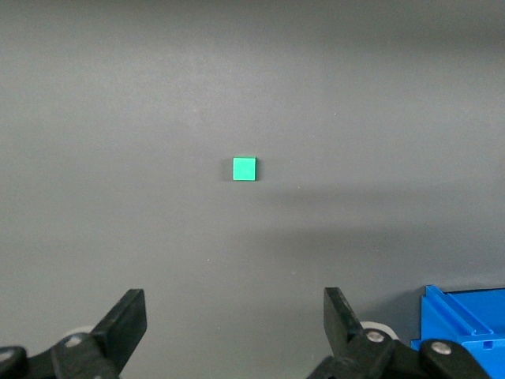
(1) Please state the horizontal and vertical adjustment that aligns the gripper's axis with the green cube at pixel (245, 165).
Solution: left 7 millimeters, then up 77 millimeters
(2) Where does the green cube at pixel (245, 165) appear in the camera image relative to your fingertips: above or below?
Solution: above
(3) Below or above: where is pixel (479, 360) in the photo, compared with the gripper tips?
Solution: below
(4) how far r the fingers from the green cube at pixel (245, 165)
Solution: 352 millimeters
